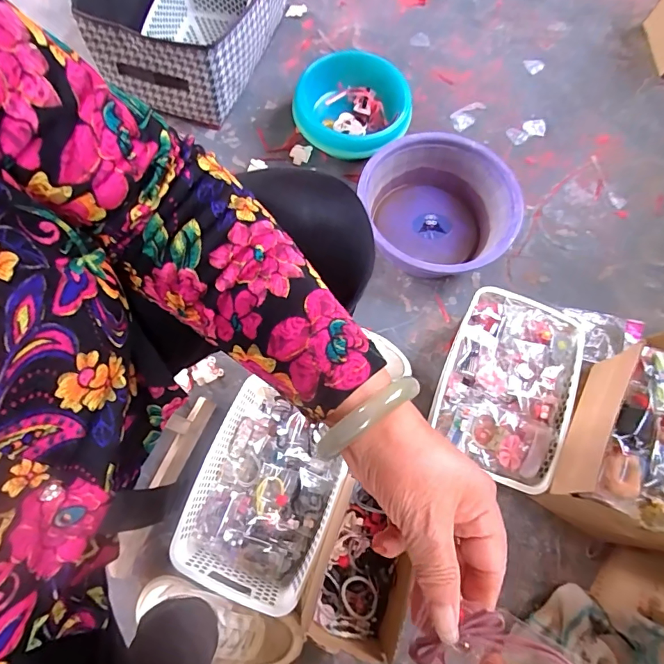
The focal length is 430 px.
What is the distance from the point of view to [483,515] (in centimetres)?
23.8

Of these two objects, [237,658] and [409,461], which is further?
[237,658]

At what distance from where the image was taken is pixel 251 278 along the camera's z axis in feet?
0.872

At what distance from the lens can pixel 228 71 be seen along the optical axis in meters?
0.877

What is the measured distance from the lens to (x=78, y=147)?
8.59 inches

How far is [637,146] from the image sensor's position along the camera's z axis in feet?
3.156

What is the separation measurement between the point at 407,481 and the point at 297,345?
3.79 inches

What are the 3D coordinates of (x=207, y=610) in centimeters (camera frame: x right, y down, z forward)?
(-17.1, 37.9, 59.9)

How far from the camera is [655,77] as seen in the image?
3.281 feet

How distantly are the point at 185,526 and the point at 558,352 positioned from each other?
0.643 metres

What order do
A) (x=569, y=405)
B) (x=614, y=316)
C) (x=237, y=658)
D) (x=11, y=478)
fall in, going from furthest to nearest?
(x=614, y=316) > (x=569, y=405) > (x=237, y=658) > (x=11, y=478)

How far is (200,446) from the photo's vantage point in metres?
0.734

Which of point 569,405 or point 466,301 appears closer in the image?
point 569,405

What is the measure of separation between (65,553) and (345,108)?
97.3 centimetres

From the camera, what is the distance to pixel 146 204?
261 millimetres

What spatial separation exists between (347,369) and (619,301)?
32.47 inches

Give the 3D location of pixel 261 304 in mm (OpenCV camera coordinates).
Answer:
(-44, -17, 264)

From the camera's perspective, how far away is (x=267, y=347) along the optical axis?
26.4 cm

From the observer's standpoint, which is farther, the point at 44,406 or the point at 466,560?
the point at 466,560

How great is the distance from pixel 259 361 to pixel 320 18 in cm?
124.3

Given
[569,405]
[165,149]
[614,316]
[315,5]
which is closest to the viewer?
[165,149]

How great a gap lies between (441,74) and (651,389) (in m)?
0.844

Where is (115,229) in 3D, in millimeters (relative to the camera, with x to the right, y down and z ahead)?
(-134, -63, 260)
